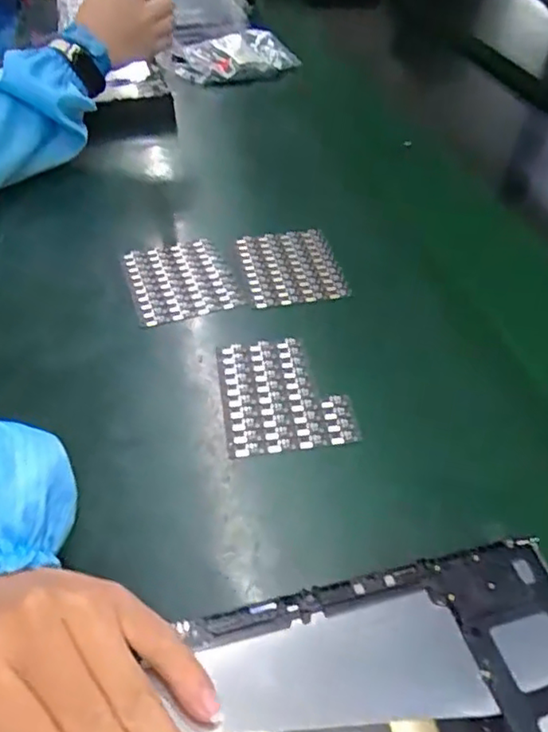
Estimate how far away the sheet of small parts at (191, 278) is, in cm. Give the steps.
Edges: (130, 292), (230, 268)
True span: about 8.4 cm
Span in pixels = sqrt((230 - 130)^2 + (292 - 268)^2) = 103 px
Focal length: about 620 px
Depth = focal length * true span / span in pixels = 620 * 8.4 / 103 = 50.6 cm
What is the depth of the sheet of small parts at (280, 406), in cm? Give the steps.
Edges: (223, 420), (351, 404)
True span: about 8.7 cm
Span in pixels = sqrt((351 - 223)^2 + (420 - 404)^2) = 129 px
Depth = focal length * true span / span in pixels = 620 * 8.7 / 129 = 41.8 cm
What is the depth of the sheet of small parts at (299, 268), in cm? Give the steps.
Edges: (242, 274), (337, 262)
True span: about 8.0 cm
Span in pixels = sqrt((337 - 242)^2 + (274 - 262)^2) = 96 px
Depth = focal length * true span / span in pixels = 620 * 8.0 / 96 = 51.7 cm
